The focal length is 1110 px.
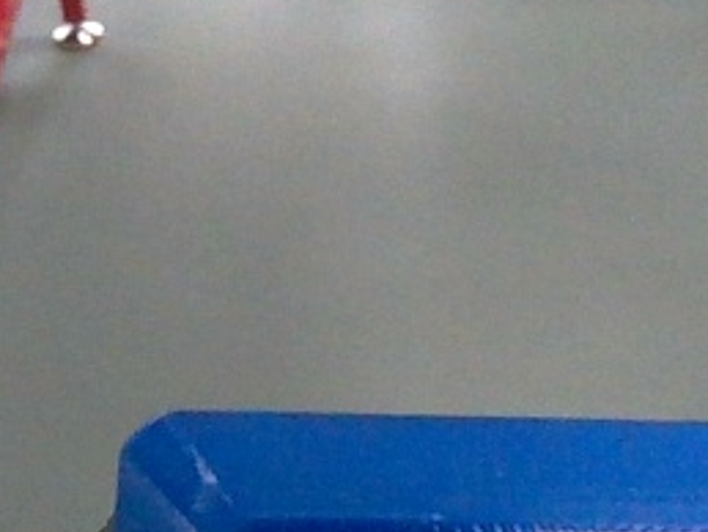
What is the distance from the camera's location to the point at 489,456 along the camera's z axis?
2.55 inches

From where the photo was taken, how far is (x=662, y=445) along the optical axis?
0.068 metres

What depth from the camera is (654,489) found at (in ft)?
0.213

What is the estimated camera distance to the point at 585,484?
0.211 ft

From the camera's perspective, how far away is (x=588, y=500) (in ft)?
0.209

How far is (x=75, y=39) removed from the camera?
2.121 metres

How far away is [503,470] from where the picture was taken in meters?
0.064

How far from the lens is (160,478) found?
0.064 metres

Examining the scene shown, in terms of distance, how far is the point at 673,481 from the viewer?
2.58 inches
